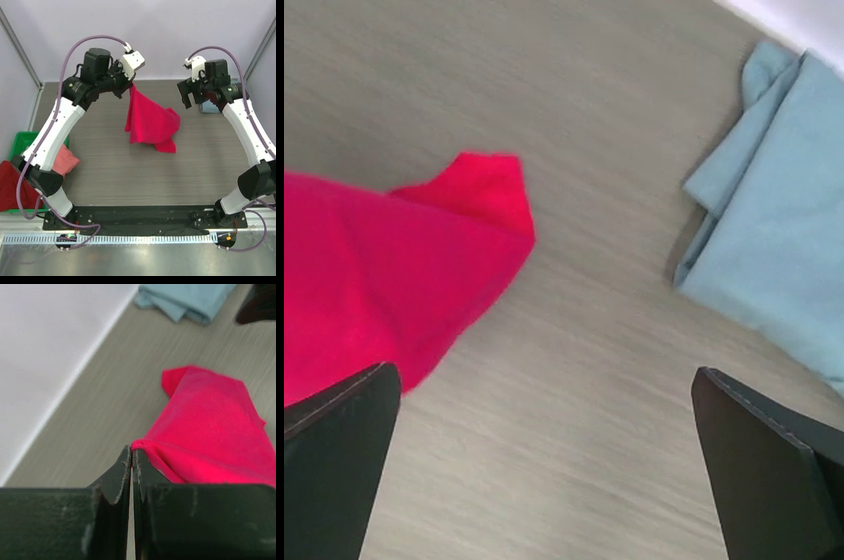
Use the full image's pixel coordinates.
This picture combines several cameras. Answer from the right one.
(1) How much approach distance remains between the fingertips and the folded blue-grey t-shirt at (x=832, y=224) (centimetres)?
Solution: That'd be 24.2 cm.
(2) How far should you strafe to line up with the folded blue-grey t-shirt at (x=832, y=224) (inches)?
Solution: About 9.1 in right.
